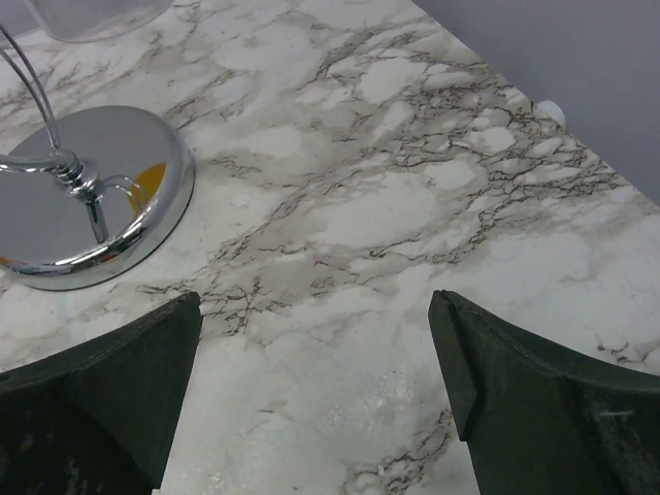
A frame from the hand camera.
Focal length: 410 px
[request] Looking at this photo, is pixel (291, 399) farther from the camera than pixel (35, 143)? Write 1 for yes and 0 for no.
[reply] 0
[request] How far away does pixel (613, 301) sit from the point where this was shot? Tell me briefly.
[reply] About 0.214 m.
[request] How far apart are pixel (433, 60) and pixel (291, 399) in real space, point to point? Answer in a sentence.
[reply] It's about 0.272 m.
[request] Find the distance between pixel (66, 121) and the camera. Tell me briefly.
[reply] 0.302 m or so.
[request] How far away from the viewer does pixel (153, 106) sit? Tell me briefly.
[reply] Looks like 0.330 m.
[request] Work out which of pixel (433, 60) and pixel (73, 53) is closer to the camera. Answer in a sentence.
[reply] Pretty sure it's pixel (433, 60).
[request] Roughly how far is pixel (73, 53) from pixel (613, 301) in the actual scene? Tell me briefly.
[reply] Approximately 0.482 m.
